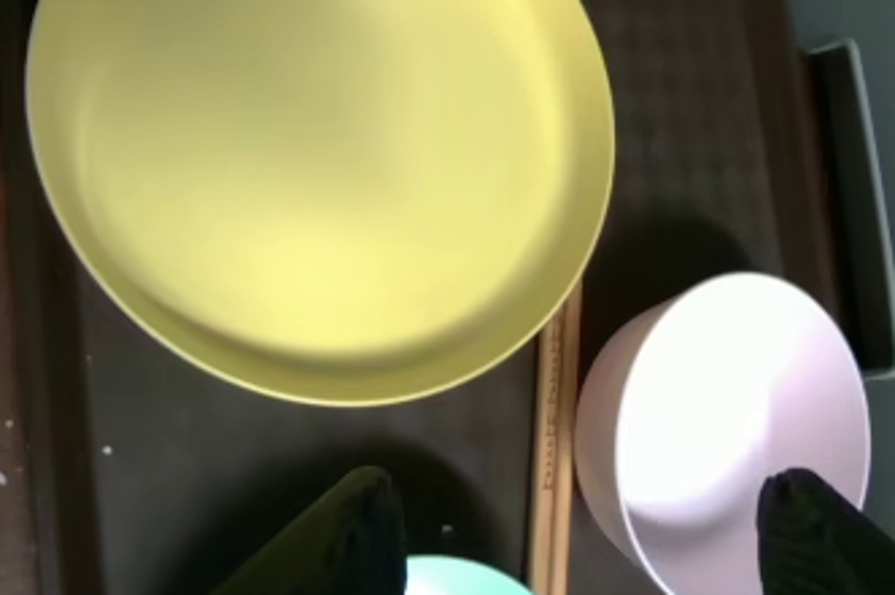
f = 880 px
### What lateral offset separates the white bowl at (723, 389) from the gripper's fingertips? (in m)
right 0.058

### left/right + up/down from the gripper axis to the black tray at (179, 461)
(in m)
left 0.114, down 0.104

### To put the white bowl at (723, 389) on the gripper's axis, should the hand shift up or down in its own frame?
down

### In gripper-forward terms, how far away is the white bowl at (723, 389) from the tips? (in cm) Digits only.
21.3

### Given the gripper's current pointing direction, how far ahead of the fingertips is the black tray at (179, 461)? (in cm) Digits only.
12.2

